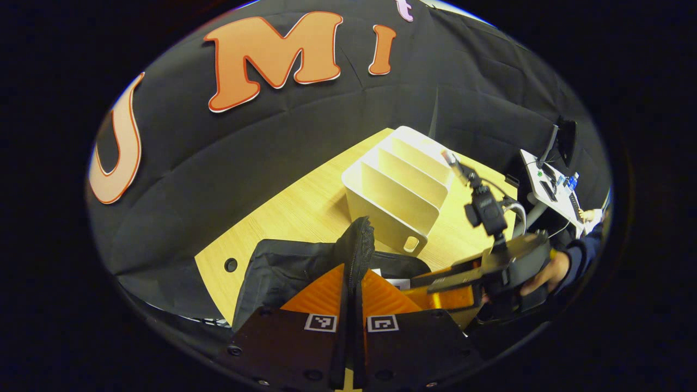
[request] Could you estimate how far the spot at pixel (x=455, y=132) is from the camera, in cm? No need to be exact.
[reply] 101
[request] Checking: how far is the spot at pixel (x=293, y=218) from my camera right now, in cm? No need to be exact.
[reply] 56
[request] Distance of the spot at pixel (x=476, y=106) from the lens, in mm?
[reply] 720
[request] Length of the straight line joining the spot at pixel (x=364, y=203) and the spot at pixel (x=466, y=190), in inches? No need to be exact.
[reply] 19
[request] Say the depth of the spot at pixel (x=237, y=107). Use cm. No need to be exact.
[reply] 30
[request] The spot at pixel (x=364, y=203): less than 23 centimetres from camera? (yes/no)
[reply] No.
